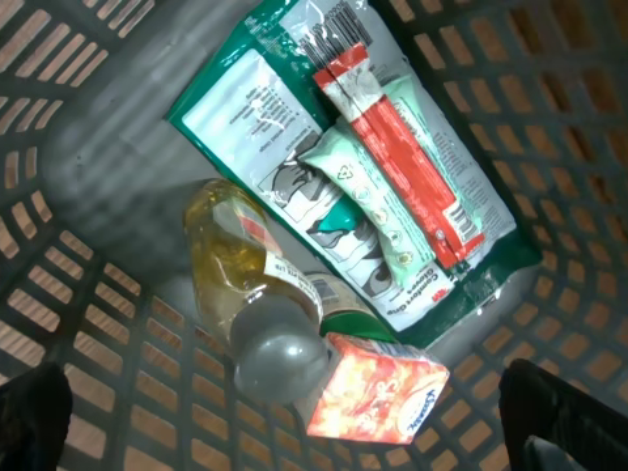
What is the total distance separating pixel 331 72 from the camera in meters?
0.240

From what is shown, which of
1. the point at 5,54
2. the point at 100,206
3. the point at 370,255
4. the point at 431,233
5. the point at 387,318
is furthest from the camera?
the point at 387,318

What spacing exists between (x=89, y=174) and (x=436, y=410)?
12.84 inches

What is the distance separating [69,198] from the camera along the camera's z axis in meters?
0.243

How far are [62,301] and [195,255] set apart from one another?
7.0 centimetres

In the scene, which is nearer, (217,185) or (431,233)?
(217,185)

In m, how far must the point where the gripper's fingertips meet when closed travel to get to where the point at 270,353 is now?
0.041

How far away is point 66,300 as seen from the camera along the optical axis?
0.643ft

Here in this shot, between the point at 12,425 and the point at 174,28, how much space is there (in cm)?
22.2

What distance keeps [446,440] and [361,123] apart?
264mm

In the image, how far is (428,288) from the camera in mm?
339

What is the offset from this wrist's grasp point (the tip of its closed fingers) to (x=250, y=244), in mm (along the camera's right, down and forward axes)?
(-20, -30, 81)

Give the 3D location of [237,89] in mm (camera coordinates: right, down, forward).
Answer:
(-45, -86, 248)

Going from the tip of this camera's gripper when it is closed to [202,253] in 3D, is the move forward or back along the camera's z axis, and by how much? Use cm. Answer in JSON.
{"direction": "forward", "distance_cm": 8.8}

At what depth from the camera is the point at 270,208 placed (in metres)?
0.277

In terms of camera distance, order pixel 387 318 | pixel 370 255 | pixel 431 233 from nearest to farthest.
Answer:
pixel 431 233, pixel 370 255, pixel 387 318

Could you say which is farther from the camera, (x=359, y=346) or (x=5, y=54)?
(x=359, y=346)

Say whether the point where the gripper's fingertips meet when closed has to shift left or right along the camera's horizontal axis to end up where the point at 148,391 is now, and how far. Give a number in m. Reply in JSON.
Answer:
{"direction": "left", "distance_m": 0.073}

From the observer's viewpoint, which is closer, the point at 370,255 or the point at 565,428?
the point at 565,428

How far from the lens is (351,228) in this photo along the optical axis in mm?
298

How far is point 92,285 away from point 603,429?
8.84 inches

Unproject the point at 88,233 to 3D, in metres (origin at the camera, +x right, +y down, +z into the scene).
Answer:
(-0.138, -0.001, 0.250)

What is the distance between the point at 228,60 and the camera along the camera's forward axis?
24.2 centimetres

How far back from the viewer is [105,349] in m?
0.195

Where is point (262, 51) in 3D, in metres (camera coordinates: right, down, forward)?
(-0.030, -0.107, 0.245)

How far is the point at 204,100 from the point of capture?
246 mm

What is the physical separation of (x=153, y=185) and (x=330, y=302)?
0.439 feet
